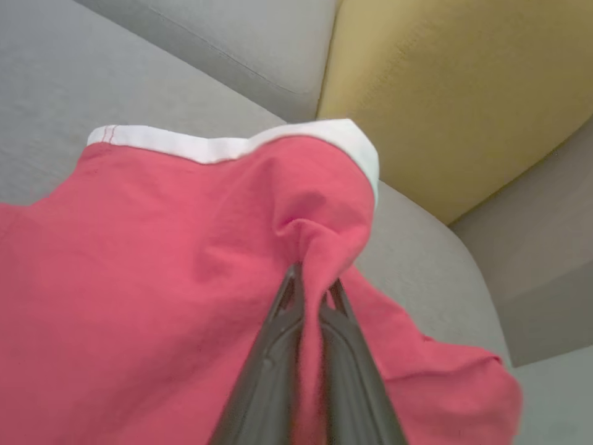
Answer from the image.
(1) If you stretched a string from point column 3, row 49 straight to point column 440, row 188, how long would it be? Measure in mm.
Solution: 543mm.
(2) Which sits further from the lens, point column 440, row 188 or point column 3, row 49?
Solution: Point column 440, row 188.
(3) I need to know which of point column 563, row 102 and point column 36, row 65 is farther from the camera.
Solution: Point column 563, row 102.
